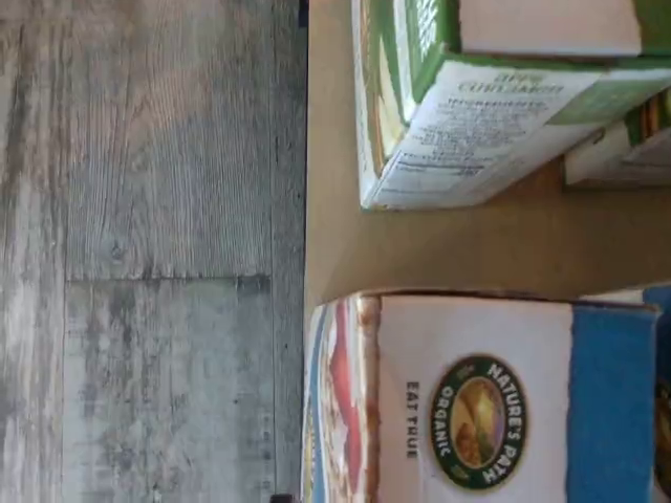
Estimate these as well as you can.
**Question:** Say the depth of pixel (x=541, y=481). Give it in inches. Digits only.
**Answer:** 5.3

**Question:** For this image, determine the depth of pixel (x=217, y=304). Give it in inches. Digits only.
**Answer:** 16.2

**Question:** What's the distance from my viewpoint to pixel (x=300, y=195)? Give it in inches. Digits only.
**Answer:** 16.5

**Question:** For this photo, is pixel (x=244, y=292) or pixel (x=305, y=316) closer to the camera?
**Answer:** pixel (x=305, y=316)

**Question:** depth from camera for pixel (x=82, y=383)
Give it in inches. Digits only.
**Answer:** 15.9

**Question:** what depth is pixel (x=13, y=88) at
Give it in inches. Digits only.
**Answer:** 16.7

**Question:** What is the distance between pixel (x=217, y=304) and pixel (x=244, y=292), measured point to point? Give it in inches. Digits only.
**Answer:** 0.7

